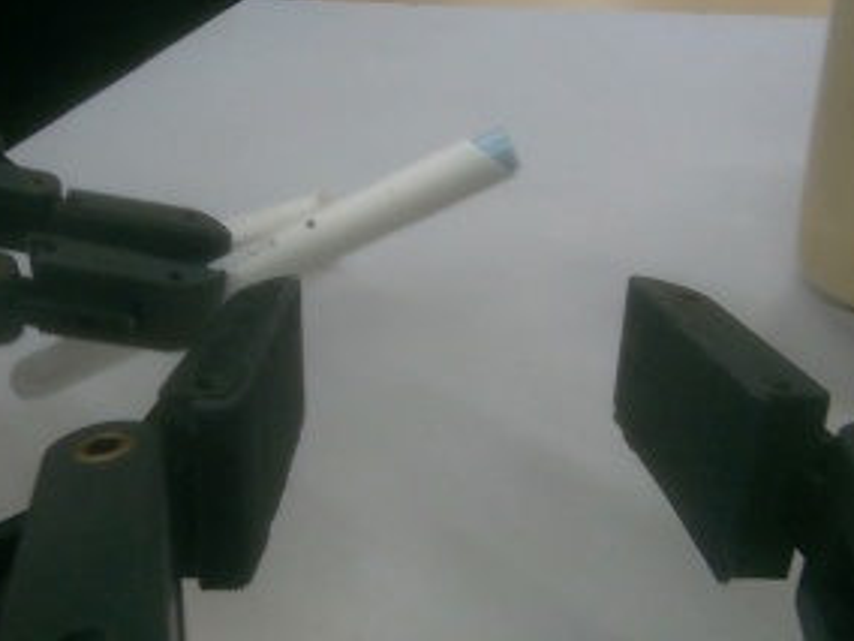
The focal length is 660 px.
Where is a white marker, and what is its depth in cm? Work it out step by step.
Location: (473, 164)
Opposite edges: (355, 194), (376, 237)
Apparent span = sqrt((376 - 355)**2 + (237 - 194)**2) = 48 px
Physical span ~ 1.1 cm
Depth = focal length * physical span / apparent span = 660 * 1.1 / 48 = 15.1 cm
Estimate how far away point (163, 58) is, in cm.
51.0
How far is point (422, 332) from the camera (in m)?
0.231
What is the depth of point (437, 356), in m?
0.221
